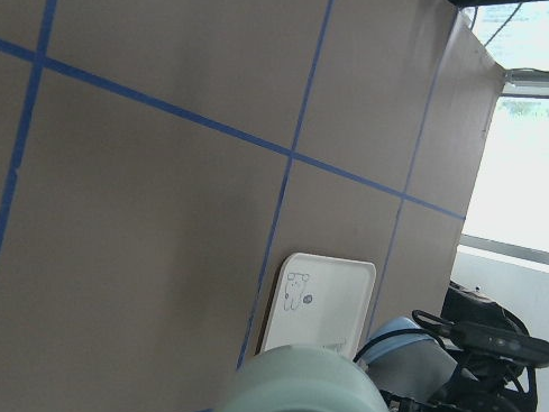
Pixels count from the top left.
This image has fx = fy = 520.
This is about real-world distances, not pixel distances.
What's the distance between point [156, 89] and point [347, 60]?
378 millimeters
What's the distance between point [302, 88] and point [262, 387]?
654 millimeters
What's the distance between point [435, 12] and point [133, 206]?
758 millimeters
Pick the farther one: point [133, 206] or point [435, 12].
point [435, 12]
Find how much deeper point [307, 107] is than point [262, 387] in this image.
629 millimeters
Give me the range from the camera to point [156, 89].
581 millimeters
